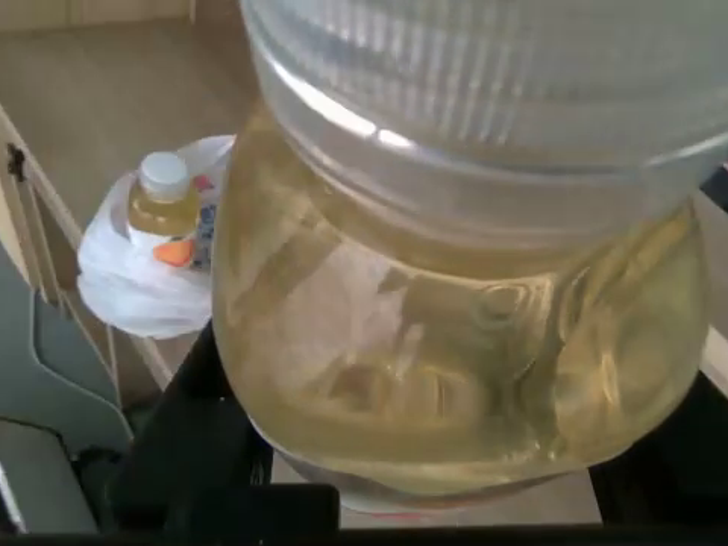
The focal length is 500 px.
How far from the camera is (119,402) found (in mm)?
1120

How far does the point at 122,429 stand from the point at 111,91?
2.526ft

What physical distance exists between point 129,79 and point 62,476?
66.1cm

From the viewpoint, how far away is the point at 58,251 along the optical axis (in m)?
1.020

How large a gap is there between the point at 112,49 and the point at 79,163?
0.244 metres

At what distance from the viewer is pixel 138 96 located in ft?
2.335

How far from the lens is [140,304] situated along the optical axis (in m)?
0.492

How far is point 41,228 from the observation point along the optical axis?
99.2 centimetres

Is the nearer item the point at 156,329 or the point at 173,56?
the point at 156,329

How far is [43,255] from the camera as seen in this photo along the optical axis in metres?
1.064

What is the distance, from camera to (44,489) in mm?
800

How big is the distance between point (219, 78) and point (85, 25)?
0.206 meters

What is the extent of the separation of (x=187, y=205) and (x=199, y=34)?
52.9 cm

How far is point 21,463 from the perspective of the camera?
0.793 meters

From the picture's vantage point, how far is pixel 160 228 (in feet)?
1.477

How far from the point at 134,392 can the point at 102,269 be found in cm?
71.7

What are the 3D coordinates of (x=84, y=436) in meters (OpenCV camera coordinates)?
(-0.619, 0.361, 1.097)

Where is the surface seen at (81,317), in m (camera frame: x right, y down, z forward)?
(-0.654, 0.103, 1.147)

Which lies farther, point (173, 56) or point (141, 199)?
point (173, 56)

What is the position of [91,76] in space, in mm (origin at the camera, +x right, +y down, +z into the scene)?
(-387, -279, 701)
